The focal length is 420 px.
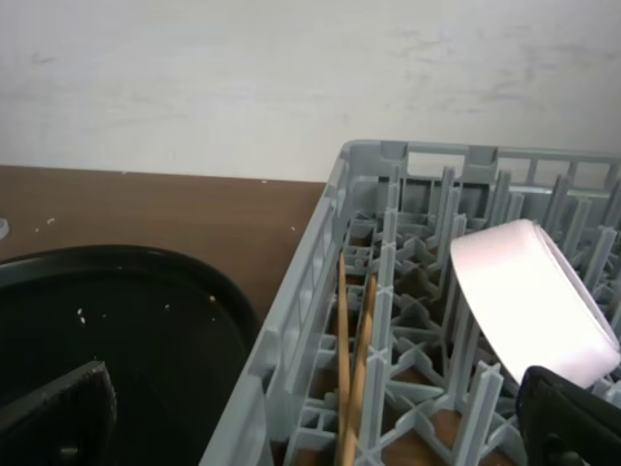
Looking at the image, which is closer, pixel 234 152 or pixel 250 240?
pixel 250 240

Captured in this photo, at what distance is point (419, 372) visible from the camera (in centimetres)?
29.6

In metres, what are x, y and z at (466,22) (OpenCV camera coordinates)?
(0.192, -0.259, 0.513)

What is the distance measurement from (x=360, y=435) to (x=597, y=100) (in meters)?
0.529

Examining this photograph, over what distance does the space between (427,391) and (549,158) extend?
0.318 m

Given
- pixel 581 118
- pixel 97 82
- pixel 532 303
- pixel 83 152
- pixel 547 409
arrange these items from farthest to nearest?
1. pixel 83 152
2. pixel 97 82
3. pixel 581 118
4. pixel 532 303
5. pixel 547 409

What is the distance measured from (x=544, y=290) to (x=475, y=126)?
40.1 cm

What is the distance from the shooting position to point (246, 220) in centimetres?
54.1

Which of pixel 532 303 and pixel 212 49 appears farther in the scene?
pixel 212 49

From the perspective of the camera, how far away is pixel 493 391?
195mm

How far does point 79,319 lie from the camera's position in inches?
14.54

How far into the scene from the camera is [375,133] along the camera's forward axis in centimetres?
59.8

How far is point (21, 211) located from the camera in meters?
0.567

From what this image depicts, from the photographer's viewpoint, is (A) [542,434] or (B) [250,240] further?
(B) [250,240]

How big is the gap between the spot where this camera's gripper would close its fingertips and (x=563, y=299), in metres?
0.182

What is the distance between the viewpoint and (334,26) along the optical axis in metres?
0.540

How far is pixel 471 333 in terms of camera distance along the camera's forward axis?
0.819ft

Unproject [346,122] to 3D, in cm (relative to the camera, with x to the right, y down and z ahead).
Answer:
(5.0, -15.7, 59.7)

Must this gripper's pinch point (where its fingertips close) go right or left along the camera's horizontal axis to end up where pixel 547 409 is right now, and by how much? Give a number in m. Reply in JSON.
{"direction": "right", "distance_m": 0.047}

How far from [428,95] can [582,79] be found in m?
0.187

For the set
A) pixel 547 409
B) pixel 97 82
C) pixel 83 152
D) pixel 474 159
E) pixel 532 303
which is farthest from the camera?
pixel 83 152

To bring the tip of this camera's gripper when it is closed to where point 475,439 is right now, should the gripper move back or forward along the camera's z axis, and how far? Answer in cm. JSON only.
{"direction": "forward", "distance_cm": 11.8}

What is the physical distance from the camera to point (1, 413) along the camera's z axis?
0.068 meters

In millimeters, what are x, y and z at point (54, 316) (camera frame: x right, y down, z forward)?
(-229, 75, 373)

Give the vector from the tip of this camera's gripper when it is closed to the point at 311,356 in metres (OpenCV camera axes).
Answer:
(0.001, 0.051, 0.197)

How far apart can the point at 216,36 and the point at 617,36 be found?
1.640 ft

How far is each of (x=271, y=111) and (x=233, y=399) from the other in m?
0.496
